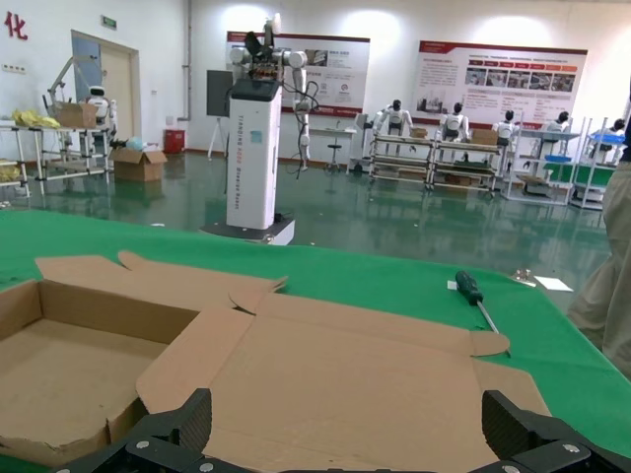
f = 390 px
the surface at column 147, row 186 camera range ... 491 cm
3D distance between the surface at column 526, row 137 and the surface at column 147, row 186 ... 557 cm
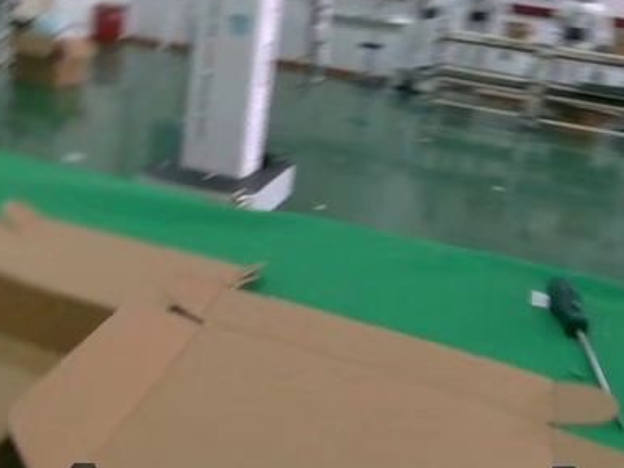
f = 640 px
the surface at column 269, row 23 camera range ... 251 cm
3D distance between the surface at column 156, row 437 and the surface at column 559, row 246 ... 332 cm
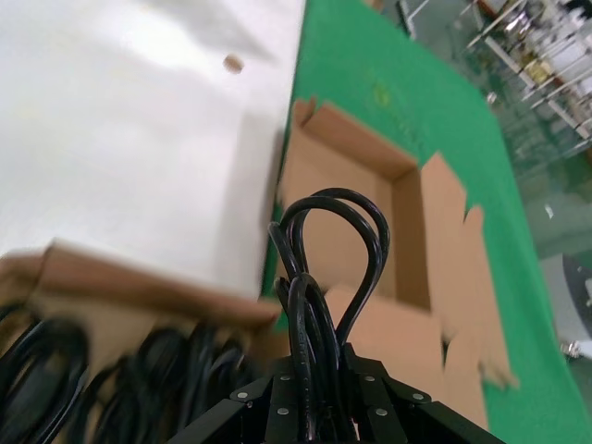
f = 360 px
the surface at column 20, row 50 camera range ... 33 cm
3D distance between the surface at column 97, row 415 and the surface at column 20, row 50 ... 33 cm
